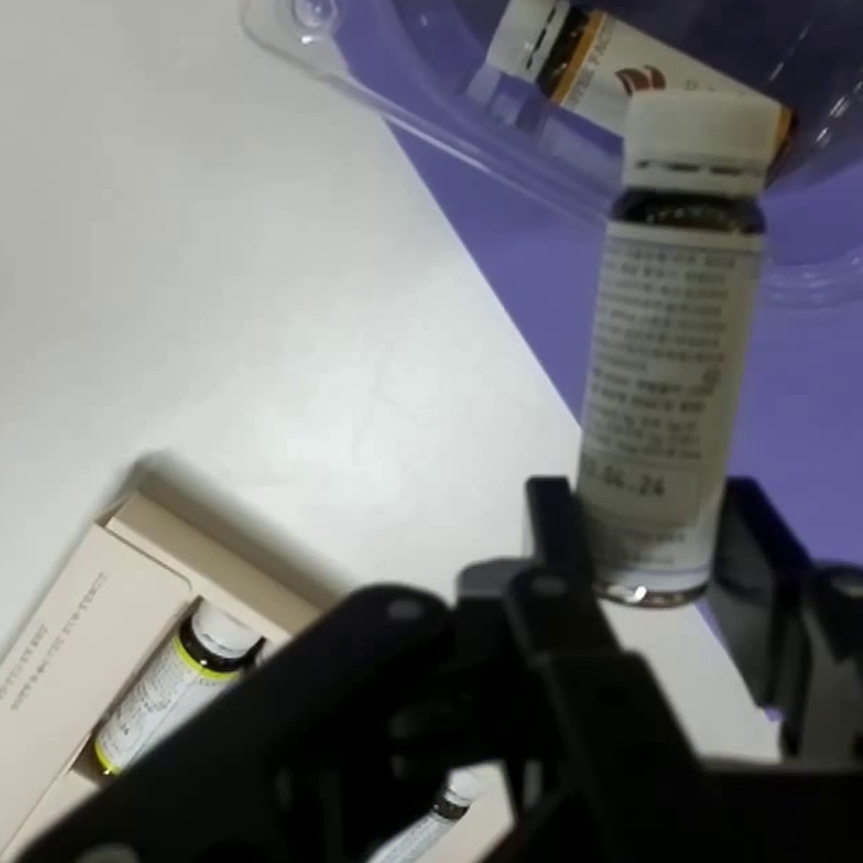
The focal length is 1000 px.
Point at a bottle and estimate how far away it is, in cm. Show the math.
Location: (670, 333)
Edges: (637, 606), (702, 91)
Size in the image = √((702 − 637)² + (606 − 91)²) = 519 px
Real size ≈ 7.8 cm
Distance = focal length × real size / size in the image = 1000 × 7.8 / 519 = 15.0 cm
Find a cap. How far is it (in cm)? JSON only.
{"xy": [699, 139], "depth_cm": 14.3}
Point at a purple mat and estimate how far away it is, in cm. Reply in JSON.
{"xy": [843, 441], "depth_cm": 30.1}
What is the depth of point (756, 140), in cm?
14.4
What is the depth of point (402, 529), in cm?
32.0
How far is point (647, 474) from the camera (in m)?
0.152
